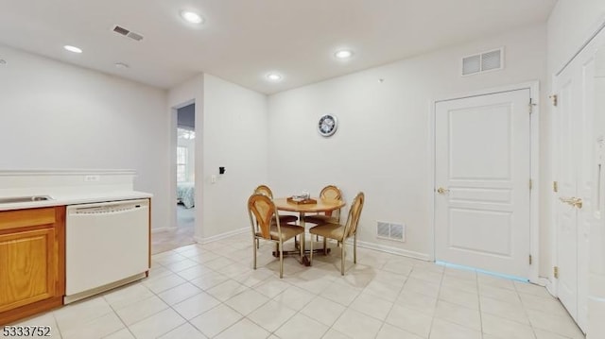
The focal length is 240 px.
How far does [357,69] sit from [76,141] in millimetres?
4400

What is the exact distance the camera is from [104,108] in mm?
3885

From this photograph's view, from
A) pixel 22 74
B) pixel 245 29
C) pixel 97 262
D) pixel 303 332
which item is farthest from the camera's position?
pixel 22 74

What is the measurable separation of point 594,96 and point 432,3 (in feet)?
4.68

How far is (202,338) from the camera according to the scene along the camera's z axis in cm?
168

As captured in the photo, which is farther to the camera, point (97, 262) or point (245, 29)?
point (245, 29)

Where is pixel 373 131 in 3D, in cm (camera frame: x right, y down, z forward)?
(106, -56, 353)

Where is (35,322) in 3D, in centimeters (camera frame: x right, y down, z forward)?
(-206, 118, 184)

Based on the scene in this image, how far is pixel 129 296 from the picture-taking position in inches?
87.2

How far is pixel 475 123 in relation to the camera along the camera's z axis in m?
2.77

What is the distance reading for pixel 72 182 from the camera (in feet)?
8.36

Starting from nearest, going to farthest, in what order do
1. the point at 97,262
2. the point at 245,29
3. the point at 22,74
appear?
the point at 97,262 < the point at 245,29 < the point at 22,74

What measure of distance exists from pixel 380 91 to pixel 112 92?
4318 mm

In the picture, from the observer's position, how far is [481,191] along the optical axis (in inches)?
108

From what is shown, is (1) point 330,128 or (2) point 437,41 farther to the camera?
(1) point 330,128

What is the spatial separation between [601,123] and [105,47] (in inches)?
184

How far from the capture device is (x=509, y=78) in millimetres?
2598

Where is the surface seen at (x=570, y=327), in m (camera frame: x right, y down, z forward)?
(2.00, 1.18, 1.78)

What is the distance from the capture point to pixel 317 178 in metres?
4.16

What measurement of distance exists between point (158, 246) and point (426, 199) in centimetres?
393

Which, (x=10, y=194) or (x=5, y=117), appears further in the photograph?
(x=5, y=117)

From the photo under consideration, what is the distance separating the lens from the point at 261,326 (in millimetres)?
1806

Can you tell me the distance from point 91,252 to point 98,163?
232 cm
